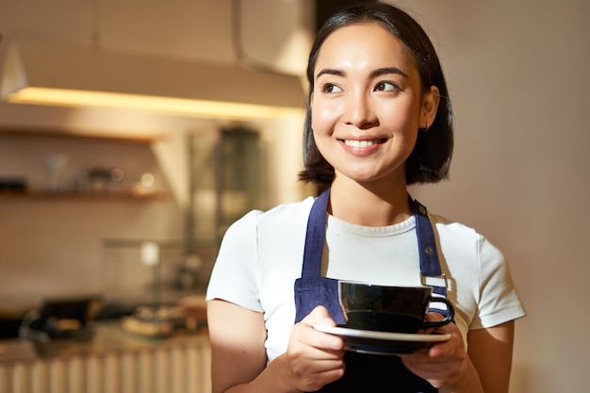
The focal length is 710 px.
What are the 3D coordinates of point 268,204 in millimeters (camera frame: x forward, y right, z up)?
(6367, -240, -76)

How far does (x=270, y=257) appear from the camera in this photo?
1165 millimetres

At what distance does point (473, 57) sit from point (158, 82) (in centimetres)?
127

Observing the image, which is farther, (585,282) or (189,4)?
(189,4)

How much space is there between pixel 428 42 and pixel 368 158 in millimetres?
232

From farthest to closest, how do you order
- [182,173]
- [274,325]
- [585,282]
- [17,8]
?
[182,173], [17,8], [585,282], [274,325]

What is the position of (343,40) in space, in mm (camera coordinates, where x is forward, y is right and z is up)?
(1117, 76, 246)

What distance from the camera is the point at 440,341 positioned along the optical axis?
95 centimetres

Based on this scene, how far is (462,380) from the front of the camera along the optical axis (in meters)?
1.05

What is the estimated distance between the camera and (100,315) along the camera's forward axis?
4.91 meters

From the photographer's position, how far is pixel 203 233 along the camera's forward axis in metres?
6.33

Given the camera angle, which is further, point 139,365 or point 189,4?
point 189,4

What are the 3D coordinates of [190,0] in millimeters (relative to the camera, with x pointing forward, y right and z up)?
(6090, -891, 1678)

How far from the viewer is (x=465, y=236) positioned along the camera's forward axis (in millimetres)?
1219

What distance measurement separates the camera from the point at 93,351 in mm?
3336

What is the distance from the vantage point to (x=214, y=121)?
630 centimetres

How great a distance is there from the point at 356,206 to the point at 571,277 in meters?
1.62

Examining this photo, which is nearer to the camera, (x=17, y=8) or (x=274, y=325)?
(x=274, y=325)

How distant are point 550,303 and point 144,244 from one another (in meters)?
2.06

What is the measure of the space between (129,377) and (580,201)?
2.18m

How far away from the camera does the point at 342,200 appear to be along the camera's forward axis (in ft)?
3.93

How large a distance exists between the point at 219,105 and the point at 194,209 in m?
3.44

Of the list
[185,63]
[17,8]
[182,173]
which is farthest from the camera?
[182,173]
